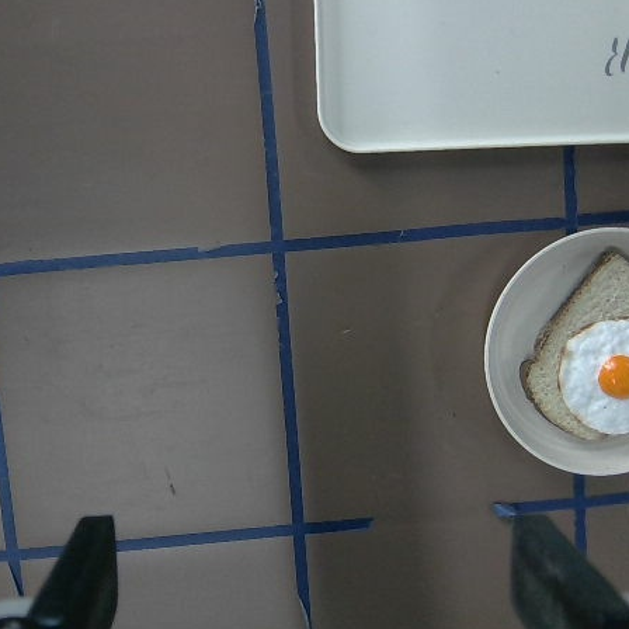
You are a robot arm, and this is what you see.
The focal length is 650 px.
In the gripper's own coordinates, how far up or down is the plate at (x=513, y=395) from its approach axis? Down 2.4 inches.
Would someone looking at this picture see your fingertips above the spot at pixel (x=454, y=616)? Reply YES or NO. YES.
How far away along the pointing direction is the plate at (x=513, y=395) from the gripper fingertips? Approximately 14.3 inches.
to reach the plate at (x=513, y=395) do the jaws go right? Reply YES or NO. YES.
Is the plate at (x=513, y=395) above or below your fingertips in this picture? Above.
